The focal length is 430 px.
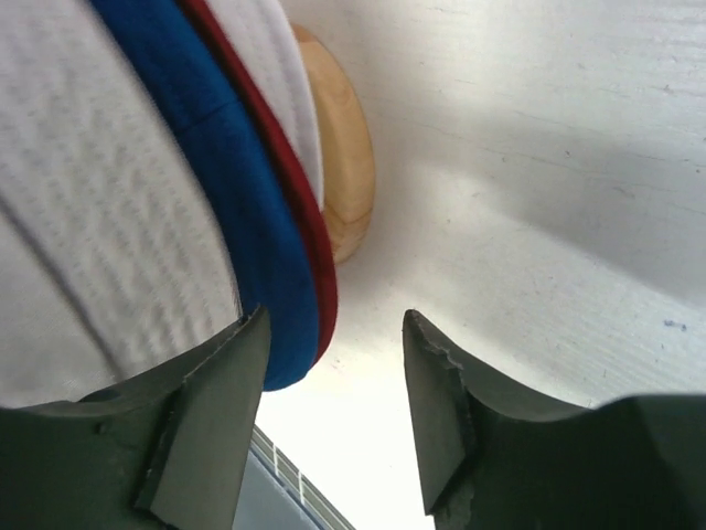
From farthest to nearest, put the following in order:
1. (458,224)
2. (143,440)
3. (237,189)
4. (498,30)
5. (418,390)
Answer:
(458,224) → (498,30) → (237,189) → (418,390) → (143,440)

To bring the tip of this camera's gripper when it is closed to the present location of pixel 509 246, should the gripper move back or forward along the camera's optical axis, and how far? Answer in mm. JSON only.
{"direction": "forward", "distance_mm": 38}

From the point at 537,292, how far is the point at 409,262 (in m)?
0.070

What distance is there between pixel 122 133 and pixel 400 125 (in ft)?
0.416

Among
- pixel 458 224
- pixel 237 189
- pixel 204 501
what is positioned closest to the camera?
pixel 204 501

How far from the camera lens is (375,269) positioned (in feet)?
0.836

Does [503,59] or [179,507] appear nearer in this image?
[179,507]

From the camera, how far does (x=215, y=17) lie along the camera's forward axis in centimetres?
12.1

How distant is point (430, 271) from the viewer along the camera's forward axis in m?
0.225

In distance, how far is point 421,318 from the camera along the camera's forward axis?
134 mm

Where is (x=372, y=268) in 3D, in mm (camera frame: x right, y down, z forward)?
(11, -2, 257)

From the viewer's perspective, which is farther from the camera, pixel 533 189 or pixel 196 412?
pixel 533 189

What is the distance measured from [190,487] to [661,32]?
169mm

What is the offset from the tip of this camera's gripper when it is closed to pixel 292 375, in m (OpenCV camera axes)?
(-0.020, 0.029, 0.041)

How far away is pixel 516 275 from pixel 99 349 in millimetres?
163

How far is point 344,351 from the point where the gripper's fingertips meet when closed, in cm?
16.7

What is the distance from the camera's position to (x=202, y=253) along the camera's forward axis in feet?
0.437

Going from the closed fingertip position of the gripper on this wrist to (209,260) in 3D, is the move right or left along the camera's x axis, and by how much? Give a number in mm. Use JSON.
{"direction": "left", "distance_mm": 39}

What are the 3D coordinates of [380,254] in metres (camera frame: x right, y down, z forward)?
(0.015, -0.010, 0.247)

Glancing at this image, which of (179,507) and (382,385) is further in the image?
(382,385)

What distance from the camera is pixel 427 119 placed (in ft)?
0.630

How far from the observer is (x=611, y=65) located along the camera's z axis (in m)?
0.137

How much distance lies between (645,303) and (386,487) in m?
0.260

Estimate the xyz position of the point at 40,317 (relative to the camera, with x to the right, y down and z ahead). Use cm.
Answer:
(-8.9, 1.3, 12.2)

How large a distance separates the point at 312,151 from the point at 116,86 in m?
0.066

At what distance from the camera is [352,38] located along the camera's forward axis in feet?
0.669

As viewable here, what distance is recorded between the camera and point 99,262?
12.4 cm
